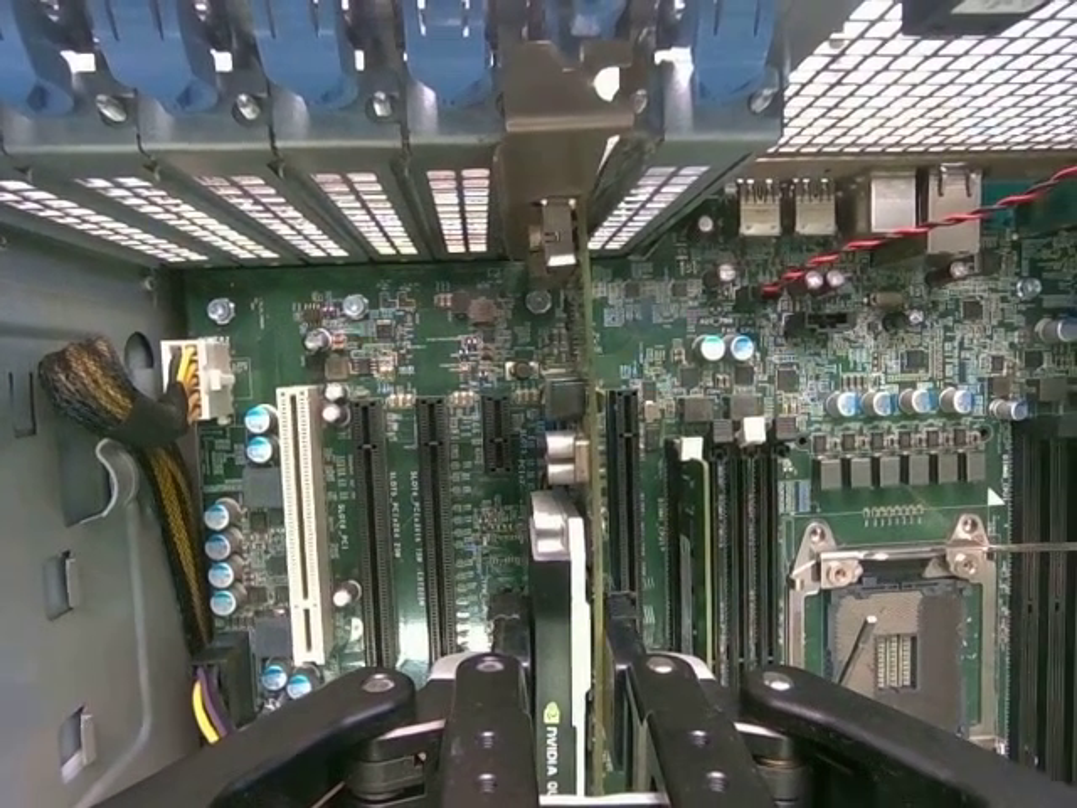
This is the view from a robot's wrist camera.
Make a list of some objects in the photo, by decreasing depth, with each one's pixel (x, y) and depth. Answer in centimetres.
- green motherboard: [822, 483], 22.3 cm
- black and yellow cable: [88, 382], 14.2 cm

